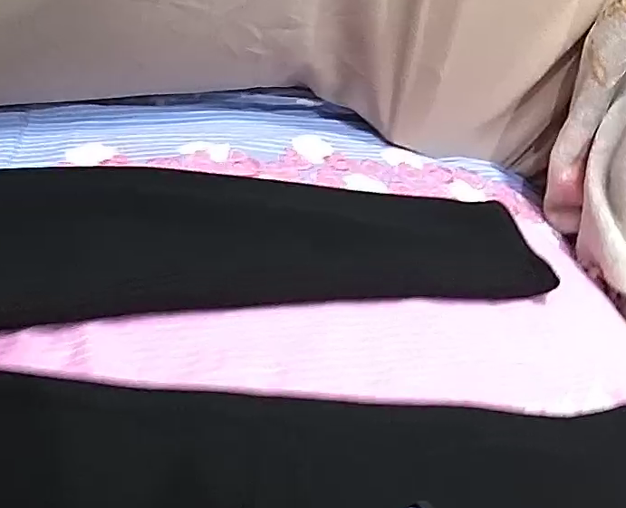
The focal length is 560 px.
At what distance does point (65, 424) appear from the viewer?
0.206 meters

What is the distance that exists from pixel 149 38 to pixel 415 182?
0.839 feet

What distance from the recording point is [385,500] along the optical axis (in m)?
0.220

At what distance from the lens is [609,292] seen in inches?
18.74

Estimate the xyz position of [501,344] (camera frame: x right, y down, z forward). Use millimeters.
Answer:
(120, 51, 336)

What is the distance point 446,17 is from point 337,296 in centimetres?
28.9

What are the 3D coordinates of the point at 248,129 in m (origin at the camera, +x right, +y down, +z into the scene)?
(-0.050, -0.105, 0.465)

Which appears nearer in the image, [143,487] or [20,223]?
[143,487]

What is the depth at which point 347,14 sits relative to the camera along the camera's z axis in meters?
0.434

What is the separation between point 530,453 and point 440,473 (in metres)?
0.059

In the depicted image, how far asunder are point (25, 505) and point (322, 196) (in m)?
0.282

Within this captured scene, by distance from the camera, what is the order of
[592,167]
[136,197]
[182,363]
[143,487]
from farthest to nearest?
[592,167]
[136,197]
[182,363]
[143,487]

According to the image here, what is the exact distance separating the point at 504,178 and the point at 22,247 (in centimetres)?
48.1

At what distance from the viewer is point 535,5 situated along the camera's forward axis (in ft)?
1.557

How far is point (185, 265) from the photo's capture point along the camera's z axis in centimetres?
29.7

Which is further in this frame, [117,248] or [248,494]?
[117,248]

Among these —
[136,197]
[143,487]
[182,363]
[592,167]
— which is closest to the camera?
[143,487]

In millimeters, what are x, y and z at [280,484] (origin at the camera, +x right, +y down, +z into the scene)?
(-11, 92, 212)

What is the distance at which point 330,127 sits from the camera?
1.707 feet

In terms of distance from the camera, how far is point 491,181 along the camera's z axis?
562 mm

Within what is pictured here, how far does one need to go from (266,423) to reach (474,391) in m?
0.123

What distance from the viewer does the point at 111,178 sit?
1.148ft
